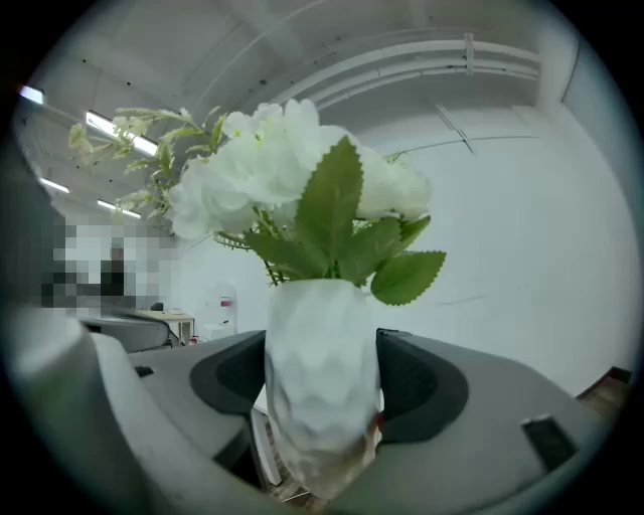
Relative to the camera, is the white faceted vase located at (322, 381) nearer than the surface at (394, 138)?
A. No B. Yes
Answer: B
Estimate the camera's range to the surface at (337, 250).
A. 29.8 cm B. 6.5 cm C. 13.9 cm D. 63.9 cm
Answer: B
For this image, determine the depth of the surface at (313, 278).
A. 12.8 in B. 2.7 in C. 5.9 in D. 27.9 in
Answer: B
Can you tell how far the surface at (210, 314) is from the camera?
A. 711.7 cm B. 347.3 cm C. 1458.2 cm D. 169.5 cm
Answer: D
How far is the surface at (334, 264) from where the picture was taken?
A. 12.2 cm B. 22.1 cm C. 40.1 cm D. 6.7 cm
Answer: D
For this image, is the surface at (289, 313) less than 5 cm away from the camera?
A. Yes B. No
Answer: B
